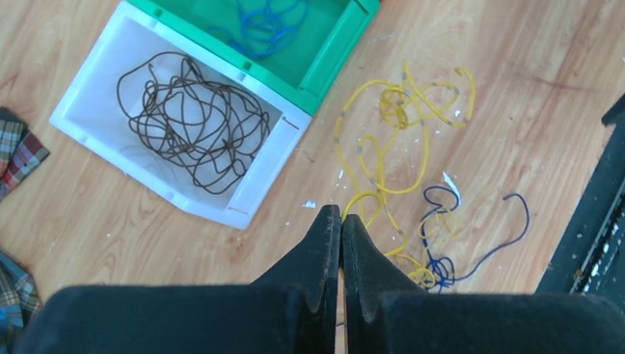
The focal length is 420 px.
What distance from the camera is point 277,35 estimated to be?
411 millimetres

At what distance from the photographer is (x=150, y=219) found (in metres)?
0.43

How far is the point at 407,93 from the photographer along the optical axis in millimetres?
394

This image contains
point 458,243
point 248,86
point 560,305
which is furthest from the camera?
point 458,243

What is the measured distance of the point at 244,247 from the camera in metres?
0.42

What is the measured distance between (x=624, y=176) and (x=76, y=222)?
53.9 cm

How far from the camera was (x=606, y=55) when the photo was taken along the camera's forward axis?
36.8cm

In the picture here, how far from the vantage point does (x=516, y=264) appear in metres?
0.38

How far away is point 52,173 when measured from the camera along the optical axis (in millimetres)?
446

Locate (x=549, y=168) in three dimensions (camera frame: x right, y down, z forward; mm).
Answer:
(223, -8, 374)

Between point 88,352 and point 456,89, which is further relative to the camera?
point 456,89

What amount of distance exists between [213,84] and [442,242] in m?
0.27

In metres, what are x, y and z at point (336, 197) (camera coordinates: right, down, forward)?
(0.024, 0.019, 0.403)

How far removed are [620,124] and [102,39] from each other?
47.0 cm

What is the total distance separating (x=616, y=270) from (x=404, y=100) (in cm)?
25.2

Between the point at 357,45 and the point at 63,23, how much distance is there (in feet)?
1.02

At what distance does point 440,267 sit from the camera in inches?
15.24

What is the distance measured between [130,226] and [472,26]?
0.39 meters

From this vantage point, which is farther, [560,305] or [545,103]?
[545,103]

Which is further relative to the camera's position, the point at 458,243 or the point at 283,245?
the point at 283,245

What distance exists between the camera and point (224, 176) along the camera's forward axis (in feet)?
1.34

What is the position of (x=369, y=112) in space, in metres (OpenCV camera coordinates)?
(0.056, -0.062, 0.400)

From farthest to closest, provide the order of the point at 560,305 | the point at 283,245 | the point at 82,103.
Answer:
the point at 283,245 → the point at 82,103 → the point at 560,305
